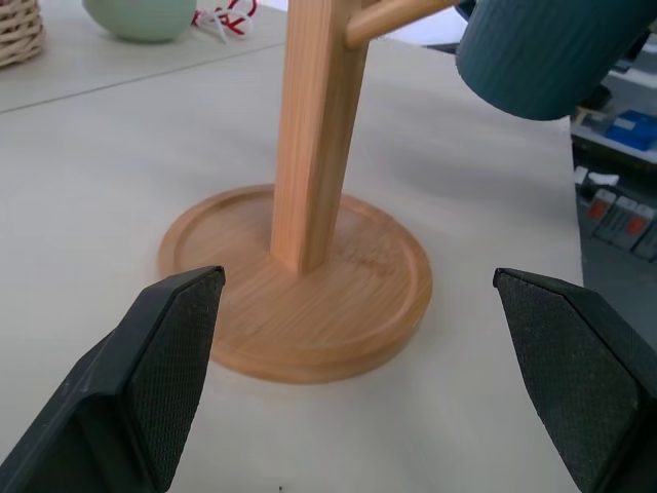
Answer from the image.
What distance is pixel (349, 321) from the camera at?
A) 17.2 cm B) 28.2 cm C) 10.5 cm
A) 17.2 cm
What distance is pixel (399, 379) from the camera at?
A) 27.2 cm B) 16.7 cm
B) 16.7 cm
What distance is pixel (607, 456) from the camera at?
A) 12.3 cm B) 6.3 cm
B) 6.3 cm
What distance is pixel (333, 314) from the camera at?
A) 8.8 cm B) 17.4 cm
B) 17.4 cm
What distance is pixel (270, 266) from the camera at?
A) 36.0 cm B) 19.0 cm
B) 19.0 cm
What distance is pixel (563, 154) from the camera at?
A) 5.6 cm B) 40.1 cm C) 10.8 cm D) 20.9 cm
B) 40.1 cm
